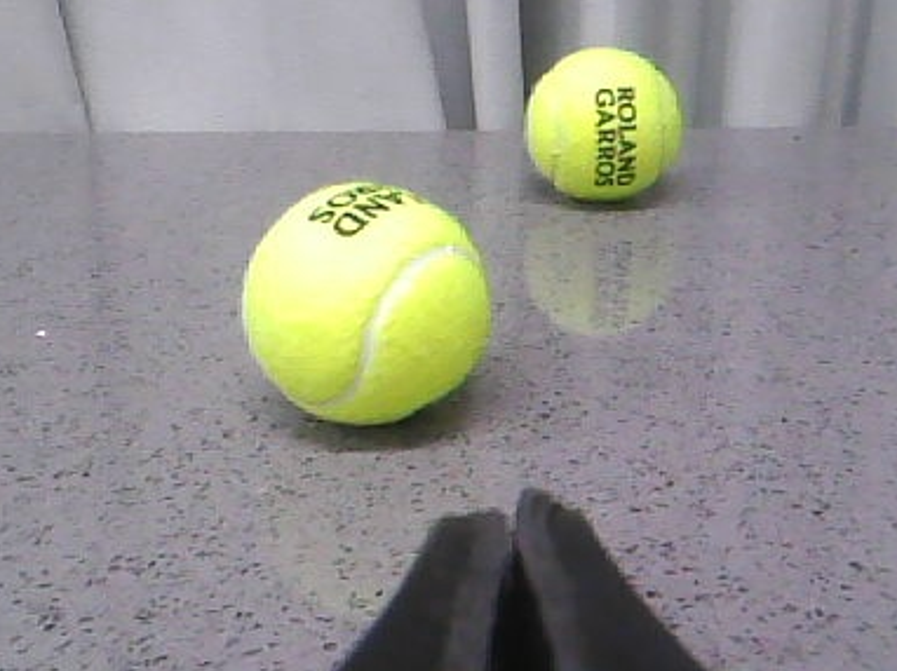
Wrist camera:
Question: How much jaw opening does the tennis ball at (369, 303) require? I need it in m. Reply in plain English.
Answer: The real width of the tennis ball at (369, 303) is roughly 0.069 metres.

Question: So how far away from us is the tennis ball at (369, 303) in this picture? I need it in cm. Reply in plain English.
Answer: The distance from the camera to the tennis ball at (369, 303) is 29.8 centimetres.

